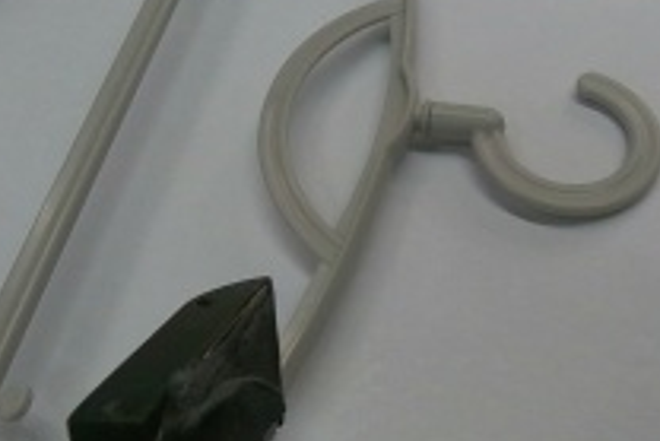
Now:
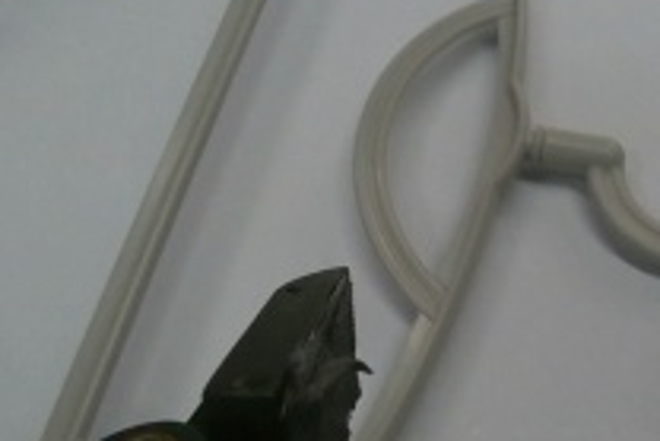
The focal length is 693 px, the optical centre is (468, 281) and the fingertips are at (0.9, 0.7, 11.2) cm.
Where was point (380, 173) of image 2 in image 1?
[284, 154]
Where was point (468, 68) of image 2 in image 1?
[365, 61]
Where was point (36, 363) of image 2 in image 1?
out of view
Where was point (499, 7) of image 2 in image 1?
[391, 8]
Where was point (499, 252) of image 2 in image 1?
[395, 211]
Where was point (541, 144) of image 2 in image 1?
[428, 115]
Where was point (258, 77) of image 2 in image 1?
[168, 79]
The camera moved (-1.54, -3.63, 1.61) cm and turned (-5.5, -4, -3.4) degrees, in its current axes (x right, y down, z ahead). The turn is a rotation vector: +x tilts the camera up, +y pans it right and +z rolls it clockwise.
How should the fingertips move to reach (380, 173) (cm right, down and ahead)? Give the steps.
In image 1: (284, 154)
Lens distortion: small
Corrected for the turn = (284, 154) rotated by (5.5, 4, 3.4) degrees = (341, 77)
Parallax in y = 77 - 173 = -96 px
Pixels from centre = 77 - 281 = -204 px
Depth = (focal length * move down - pixels from centre * move ahead) / parallax = (693 * (-3.63) - (-204) * 1.61) / (-96) = (-2515.59 - (-328.44)) / (-96) = -2187.15 / (-96) = 22.8 cm
Right of the camera = (x - centre x) * depth / focal length = (380 - 468) * 22.8 / 693 = -2.9 cm
Down from the camera = (y - centre y) * depth / focal length = (173 - 281) * 22.8 / 693 = -3.6 cm
From the fingertips = (right, down, depth) - fingertips = (-2.9, -3.6, 22.8) - (0.9, 0.7, 11.2) = (-3.8, -4.3, 11.6) cm
Between the fingers? no
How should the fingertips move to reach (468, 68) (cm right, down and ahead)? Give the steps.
In image 1: (365, 61)
Lens distortion: small
Corrected for the turn = (365, 61) rotated by (5.5, 4, 3.4) degrees = (427, -17)
Parallax in y = -17 - 68 = -85 px
Pixels from centre = -17 - 281 = -298 px
Depth = (focal length * move down - pixels from centre * move ahead) / parallax = (693 * (-3.63) - (-298) * 1.61) / (-85) = (-2515.59 - (-479.78)) / (-85) = -2035.81 / (-85) = 24.0 cm
Right of the camera = (x - centre x) * depth / focal length = (468 - 468) * 24.0 / 693 = 0.0 cm
Down from the camera = (y - centre y) * depth / focal length = (68 - 281) * 24.0 / 693 = -7.4 cm
From the fingertips = (right, down, depth) - fingertips = (0.0, -7.4, 24.0) - (0.9, 0.7, 11.2) = (-0.9, -8.1, 12.8) cm
Between the fingers? no
